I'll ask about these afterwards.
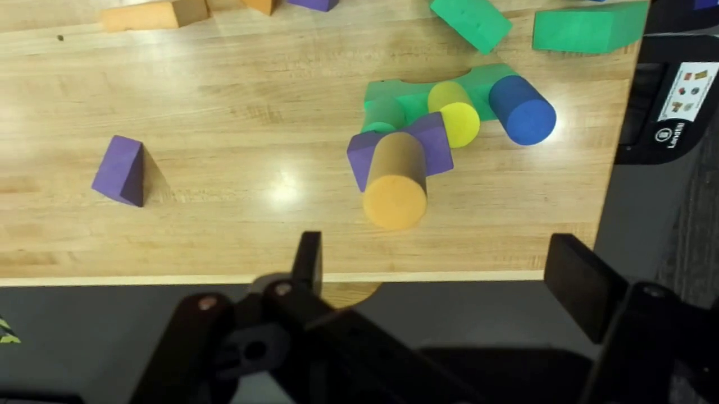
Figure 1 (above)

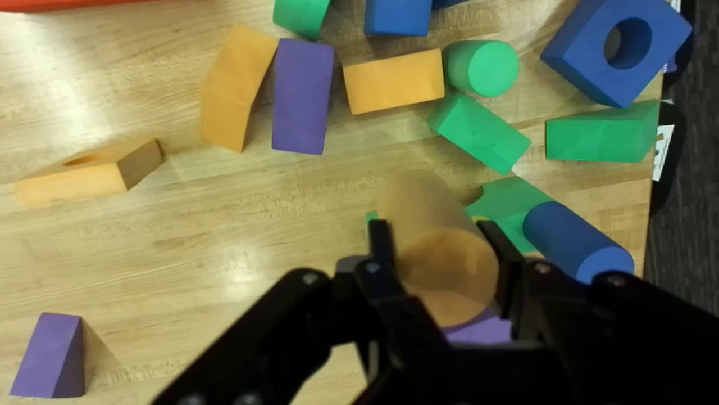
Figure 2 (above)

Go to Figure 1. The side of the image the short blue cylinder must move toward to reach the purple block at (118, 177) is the left.
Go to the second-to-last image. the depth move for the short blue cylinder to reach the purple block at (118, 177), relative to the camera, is farther
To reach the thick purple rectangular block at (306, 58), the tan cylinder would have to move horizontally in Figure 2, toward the left.
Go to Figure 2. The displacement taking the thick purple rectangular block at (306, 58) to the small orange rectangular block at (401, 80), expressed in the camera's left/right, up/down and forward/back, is 7 centimetres to the right, 0 centimetres down and 5 centimetres forward.
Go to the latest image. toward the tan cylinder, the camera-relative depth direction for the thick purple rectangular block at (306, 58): closer
